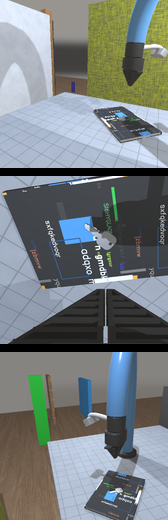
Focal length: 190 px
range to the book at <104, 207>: 0.209 metres
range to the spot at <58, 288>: 0.292 metres
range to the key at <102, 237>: 0.225 metres
